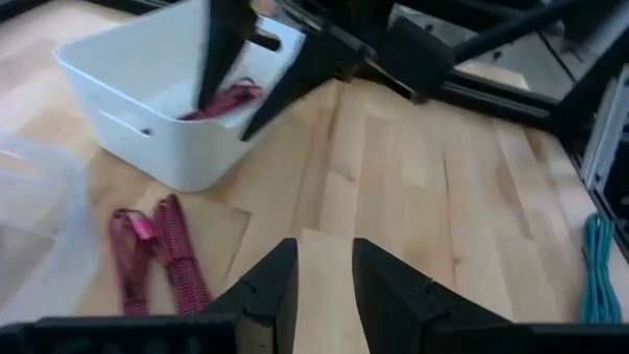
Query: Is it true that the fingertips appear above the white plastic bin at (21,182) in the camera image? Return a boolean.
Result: False
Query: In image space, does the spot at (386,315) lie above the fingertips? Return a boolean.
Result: False
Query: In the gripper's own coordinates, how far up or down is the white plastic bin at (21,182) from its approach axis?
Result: Down: 2.7 cm
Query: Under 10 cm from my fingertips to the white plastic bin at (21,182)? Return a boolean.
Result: False
